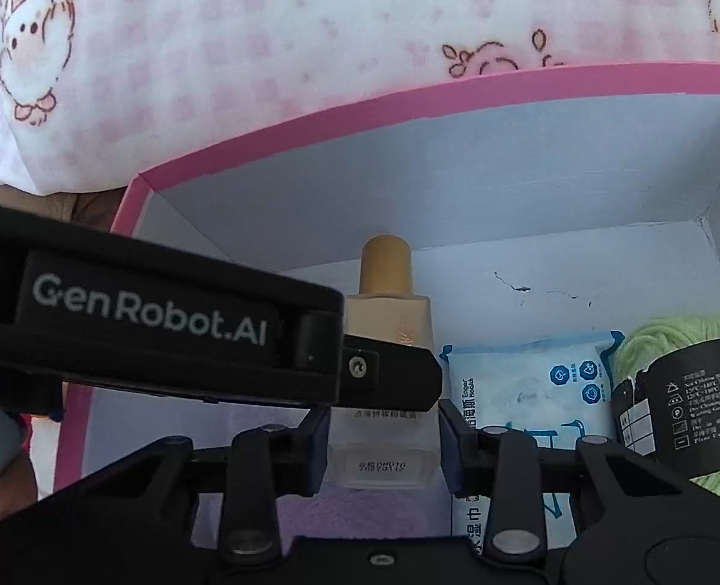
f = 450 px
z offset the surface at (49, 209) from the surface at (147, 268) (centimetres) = 25.3
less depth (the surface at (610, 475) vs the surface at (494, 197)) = surface at (610, 475)
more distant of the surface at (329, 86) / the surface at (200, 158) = surface at (329, 86)
